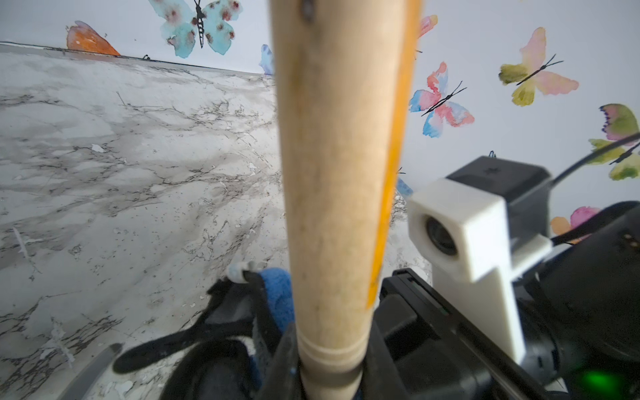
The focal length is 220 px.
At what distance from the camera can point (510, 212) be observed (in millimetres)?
78

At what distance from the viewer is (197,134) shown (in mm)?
342

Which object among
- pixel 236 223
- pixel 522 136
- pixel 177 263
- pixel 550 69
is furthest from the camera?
pixel 522 136

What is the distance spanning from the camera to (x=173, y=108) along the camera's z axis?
343 millimetres

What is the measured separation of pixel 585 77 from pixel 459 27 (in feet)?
0.776

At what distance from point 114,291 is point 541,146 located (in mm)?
703

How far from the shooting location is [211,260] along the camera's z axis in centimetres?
26.3

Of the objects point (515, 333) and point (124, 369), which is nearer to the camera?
point (515, 333)

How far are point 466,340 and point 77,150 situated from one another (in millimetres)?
385

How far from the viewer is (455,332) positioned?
0.368 ft

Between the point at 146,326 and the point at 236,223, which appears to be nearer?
the point at 146,326

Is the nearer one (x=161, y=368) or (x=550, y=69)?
(x=161, y=368)

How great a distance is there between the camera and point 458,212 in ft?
0.245

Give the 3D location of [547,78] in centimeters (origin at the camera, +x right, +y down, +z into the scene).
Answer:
(42.0, -22.0, 42.0)

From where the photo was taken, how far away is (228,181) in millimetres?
329

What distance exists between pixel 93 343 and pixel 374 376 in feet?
0.802

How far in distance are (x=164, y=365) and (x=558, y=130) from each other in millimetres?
690

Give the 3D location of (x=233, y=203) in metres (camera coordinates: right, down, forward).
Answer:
(-0.126, 0.000, 0.317)

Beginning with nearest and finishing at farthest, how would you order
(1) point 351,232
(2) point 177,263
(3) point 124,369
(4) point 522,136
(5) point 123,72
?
(1) point 351,232 < (3) point 124,369 < (2) point 177,263 < (5) point 123,72 < (4) point 522,136

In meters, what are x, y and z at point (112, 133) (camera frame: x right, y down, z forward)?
(-0.259, -0.081, 0.276)

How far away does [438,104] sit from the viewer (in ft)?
1.781

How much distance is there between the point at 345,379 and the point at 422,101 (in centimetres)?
62.2

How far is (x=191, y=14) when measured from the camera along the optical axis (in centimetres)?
37.5
